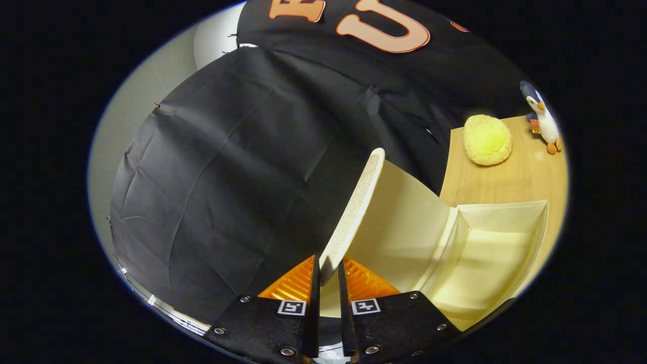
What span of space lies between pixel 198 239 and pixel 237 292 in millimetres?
345

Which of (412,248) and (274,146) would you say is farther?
(274,146)

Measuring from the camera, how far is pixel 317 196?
0.692 meters

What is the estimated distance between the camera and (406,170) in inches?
35.06

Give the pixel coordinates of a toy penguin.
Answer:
(543,119)

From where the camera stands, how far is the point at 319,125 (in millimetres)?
706

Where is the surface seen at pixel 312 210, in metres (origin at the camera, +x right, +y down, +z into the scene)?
(-0.068, 0.104, 0.681)

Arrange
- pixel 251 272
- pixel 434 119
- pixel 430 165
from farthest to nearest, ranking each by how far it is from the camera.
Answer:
pixel 430 165
pixel 434 119
pixel 251 272

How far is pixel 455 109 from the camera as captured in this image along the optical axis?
54.9 cm

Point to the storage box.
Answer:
(498, 237)

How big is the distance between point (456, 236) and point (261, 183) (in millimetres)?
663

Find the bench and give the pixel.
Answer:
[505,177]

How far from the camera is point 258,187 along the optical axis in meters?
0.626

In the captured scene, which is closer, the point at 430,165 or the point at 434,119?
the point at 434,119

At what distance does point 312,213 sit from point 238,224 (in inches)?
12.28

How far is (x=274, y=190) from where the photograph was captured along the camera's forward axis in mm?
643

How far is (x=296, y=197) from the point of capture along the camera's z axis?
0.667 metres

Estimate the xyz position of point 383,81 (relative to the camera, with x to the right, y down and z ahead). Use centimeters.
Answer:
(27.3, -62.0, 63.3)

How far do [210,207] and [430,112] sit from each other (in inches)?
46.79

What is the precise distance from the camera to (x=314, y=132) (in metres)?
0.702
